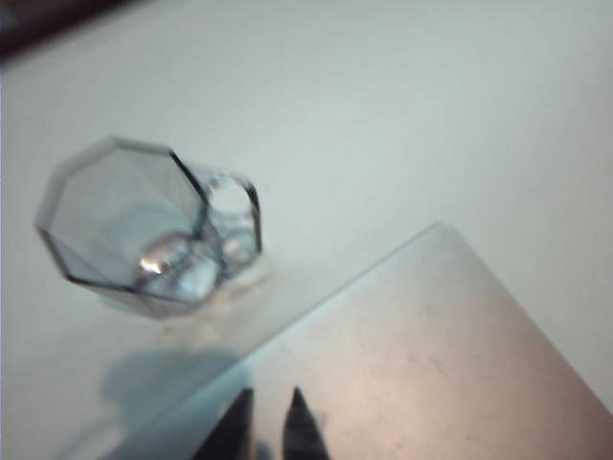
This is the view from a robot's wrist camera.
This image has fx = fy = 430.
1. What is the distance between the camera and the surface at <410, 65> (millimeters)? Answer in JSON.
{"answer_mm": 376}
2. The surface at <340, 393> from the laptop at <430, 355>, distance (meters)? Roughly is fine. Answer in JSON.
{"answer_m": 0.06}
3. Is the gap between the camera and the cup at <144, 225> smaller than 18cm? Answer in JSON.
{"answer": false}
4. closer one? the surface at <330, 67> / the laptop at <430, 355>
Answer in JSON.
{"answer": "laptop at <430, 355>"}
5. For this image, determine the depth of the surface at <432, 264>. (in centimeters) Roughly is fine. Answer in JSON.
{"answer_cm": 30}
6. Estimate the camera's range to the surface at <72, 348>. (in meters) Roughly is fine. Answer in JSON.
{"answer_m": 0.29}
